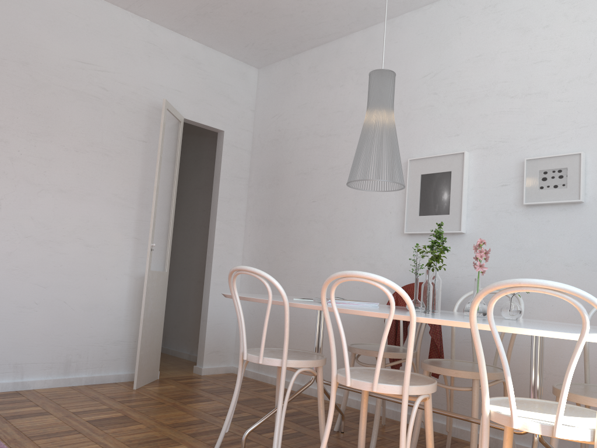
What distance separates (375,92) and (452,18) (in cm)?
140

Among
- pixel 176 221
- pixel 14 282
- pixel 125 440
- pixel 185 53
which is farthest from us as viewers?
pixel 176 221

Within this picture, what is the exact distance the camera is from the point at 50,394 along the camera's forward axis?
3469 mm

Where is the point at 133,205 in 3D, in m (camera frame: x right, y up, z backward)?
(-1.31, 0.22, -4.12)

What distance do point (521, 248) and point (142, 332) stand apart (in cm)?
267

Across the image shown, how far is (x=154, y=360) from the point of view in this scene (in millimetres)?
4117

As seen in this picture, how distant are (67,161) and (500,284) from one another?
3282mm

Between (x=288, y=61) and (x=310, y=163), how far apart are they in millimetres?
1067

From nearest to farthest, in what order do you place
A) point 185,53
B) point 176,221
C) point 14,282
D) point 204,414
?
point 204,414 → point 14,282 → point 185,53 → point 176,221

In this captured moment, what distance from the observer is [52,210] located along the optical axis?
3684mm

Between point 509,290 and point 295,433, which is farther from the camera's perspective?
point 295,433

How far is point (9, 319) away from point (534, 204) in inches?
135

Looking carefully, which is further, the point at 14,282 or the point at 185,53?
the point at 185,53

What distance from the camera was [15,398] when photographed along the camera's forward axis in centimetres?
328

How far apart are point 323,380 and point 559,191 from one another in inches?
65.3

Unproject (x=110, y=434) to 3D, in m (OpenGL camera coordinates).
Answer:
(-0.98, -1.06, -2.71)

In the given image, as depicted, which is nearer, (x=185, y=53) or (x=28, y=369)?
(x=28, y=369)

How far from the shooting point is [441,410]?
2.23m

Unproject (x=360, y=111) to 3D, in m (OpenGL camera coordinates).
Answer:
(0.48, 0.95, -4.04)

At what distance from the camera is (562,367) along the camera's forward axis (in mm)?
2785

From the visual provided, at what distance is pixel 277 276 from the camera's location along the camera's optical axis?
4.49 meters

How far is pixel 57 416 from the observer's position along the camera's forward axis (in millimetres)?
2959

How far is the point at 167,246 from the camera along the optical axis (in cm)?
426
